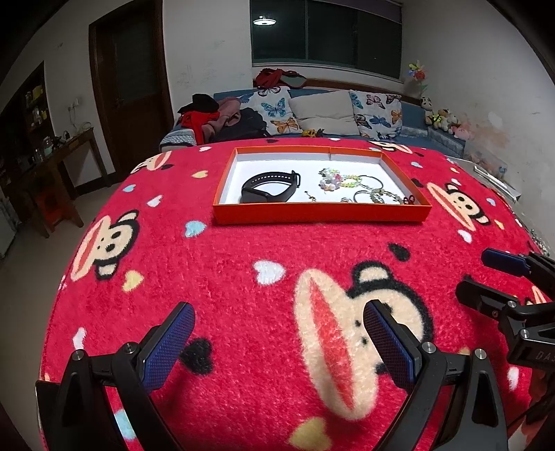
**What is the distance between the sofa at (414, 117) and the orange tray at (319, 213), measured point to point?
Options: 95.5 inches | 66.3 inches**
95.5 inches

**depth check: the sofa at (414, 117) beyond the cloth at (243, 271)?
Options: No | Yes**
Yes

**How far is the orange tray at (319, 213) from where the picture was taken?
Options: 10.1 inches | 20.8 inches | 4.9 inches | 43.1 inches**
10.1 inches

